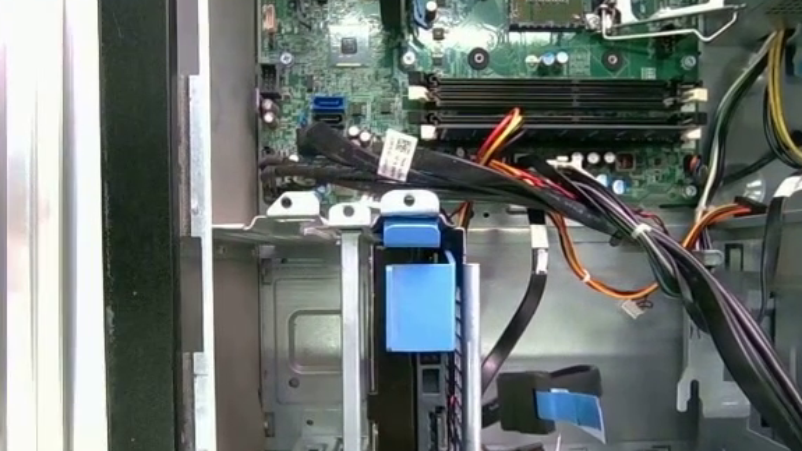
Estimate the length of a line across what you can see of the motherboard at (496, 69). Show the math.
Physical size ≈ 24.2 cm
Edge pixels: (260, 69), (698, 69)
Size in pixels = 698 - 260 = 438 px
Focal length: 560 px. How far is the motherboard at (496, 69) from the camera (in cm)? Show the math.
Distance = focal length × physical size / size in pixels = 560 × 24.2 / 438 = 30.9 cm
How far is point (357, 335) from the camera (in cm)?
16.7
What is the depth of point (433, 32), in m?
0.301
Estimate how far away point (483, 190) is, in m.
0.239
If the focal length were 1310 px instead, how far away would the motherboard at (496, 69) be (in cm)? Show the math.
Distance = focal length × physical size / size in pixels = 1310 × 24.2 / 438 = 72.4 cm
